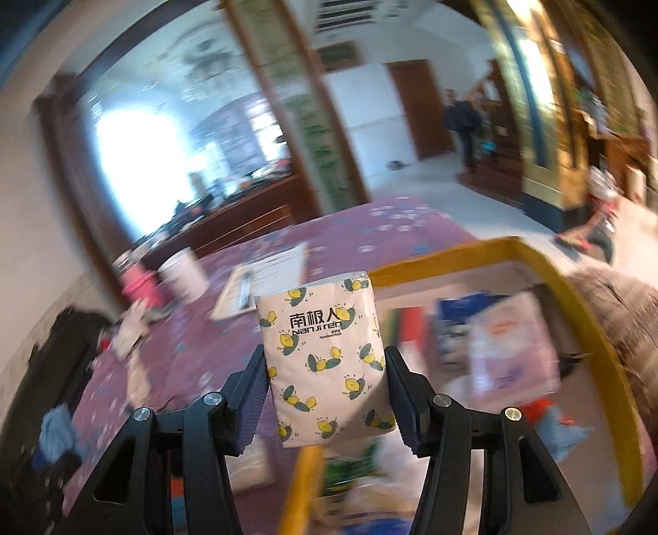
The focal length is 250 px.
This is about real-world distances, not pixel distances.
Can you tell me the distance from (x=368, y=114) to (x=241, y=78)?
2.42 m

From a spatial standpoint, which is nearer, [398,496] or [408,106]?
[398,496]

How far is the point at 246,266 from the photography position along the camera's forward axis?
568mm

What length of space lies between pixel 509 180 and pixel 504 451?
9.333 feet

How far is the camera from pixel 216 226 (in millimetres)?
1136

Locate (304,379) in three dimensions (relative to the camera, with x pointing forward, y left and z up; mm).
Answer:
(97, 8, -38)

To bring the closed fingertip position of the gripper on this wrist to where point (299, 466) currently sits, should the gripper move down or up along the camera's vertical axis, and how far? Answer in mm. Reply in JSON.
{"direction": "down", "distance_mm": 88}

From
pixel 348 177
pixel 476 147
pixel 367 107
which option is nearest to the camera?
pixel 348 177

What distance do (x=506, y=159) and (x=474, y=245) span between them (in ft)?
9.85

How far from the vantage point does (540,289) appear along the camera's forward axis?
0.586 ft

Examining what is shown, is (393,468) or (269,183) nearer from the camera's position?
(393,468)

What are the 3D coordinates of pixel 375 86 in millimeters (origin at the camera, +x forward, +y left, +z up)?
(3365, -893, 3478)

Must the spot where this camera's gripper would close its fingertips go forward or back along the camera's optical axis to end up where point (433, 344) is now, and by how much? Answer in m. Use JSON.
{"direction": "forward", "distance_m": 0.079}

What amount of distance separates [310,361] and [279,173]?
117.0 centimetres

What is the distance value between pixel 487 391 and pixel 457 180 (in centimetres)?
333.6

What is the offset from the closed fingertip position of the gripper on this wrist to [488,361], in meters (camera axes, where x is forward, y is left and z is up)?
(0.005, -0.106, -0.014)

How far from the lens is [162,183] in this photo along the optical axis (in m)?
1.27

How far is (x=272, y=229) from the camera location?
118.9 cm

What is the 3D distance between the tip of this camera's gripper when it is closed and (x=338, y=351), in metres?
0.03

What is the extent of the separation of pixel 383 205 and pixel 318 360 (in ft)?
1.83

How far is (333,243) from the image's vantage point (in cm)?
51.7

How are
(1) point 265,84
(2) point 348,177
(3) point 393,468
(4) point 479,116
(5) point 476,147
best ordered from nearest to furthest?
(3) point 393,468
(1) point 265,84
(2) point 348,177
(4) point 479,116
(5) point 476,147

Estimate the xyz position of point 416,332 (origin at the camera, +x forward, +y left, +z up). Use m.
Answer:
(0.222, -0.085, -0.045)

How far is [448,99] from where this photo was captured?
2156mm

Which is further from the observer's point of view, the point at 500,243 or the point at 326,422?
the point at 500,243

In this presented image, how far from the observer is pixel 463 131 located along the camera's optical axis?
2178 millimetres

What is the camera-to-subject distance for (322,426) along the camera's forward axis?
9.0cm
